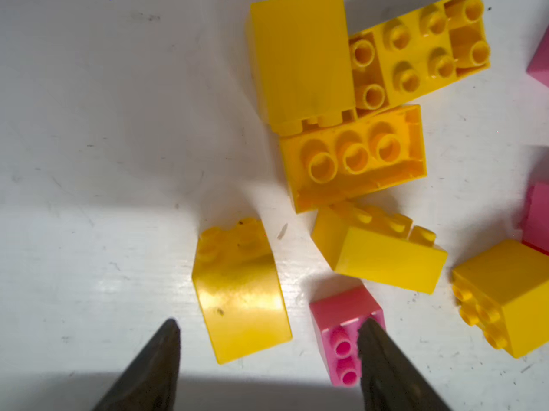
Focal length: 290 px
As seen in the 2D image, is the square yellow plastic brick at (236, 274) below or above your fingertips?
above
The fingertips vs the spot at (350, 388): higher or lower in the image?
higher
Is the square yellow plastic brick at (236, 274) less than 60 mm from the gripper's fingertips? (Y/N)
Y
